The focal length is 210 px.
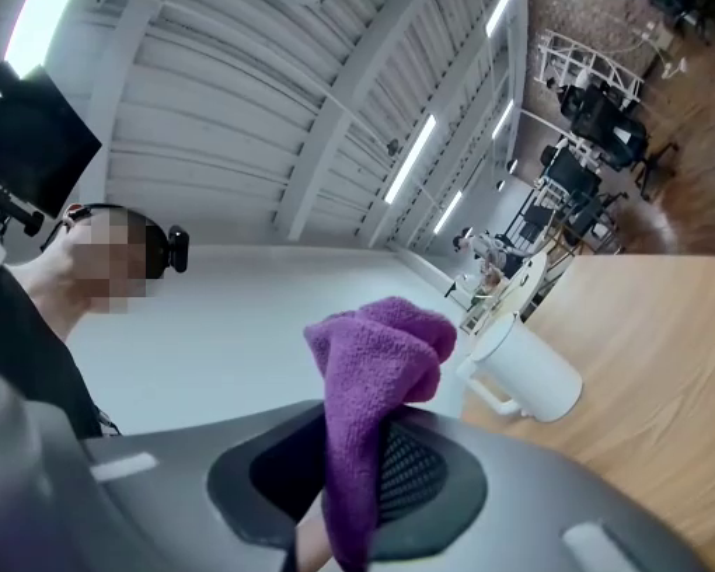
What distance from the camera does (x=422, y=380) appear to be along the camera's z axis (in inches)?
3.71

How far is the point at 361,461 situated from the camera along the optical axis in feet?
0.245

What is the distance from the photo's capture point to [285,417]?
72mm

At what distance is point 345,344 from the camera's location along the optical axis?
8.9 cm

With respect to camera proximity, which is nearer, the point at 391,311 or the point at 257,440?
the point at 257,440

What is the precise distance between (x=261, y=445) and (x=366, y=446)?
4.5cm

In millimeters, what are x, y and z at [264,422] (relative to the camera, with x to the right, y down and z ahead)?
(-35, 51, 66)

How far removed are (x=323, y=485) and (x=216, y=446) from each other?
0.224 ft

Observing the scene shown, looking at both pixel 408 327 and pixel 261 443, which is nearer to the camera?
pixel 261 443

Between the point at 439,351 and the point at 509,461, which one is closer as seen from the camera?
the point at 509,461

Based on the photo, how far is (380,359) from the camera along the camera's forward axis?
0.084 m

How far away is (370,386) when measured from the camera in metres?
0.081

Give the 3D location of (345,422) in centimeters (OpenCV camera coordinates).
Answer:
(-0.5, 5.7, 7.8)

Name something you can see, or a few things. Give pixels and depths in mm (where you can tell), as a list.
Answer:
- cloth (370, 418): 77 mm
- kettle (523, 368)

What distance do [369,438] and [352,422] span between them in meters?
0.010

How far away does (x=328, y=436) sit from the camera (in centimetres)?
8.1

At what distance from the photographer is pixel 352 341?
88 millimetres

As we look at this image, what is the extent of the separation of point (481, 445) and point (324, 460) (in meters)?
0.070
